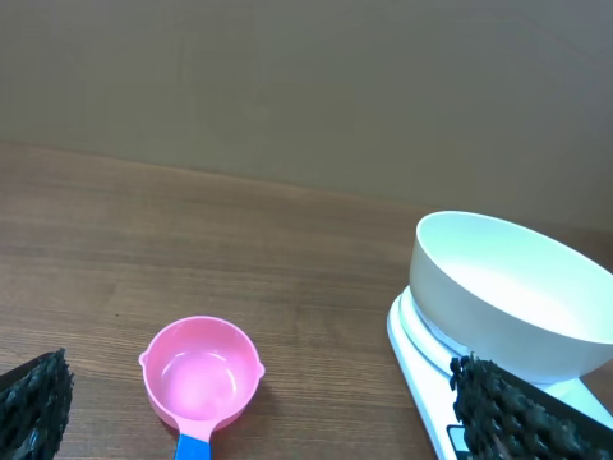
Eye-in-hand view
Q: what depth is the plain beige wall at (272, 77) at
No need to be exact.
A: 55cm.
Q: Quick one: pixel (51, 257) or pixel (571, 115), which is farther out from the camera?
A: Pixel (571, 115).
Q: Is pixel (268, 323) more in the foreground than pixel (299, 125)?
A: Yes.
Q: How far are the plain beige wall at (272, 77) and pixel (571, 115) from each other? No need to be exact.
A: 45cm.
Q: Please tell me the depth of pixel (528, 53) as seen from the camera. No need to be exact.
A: 58cm.
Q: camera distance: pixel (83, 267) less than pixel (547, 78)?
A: Yes.
